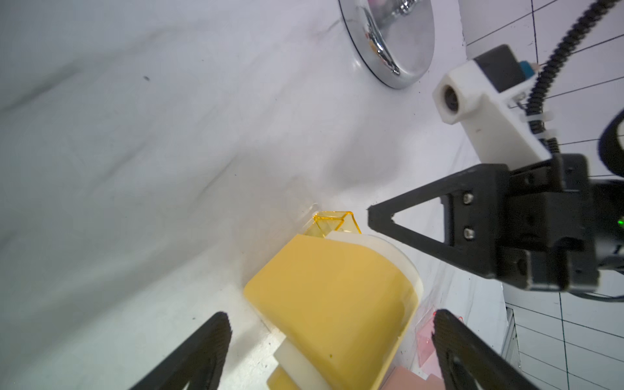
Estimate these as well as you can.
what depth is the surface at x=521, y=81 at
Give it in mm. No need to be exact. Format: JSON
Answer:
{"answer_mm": 145}
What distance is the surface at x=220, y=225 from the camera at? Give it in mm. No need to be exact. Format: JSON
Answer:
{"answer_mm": 126}
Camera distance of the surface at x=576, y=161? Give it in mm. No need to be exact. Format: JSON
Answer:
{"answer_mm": 107}
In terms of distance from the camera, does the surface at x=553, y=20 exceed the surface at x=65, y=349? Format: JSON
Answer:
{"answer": true}
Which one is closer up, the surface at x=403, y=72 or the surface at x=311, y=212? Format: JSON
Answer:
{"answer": "surface at x=311, y=212"}
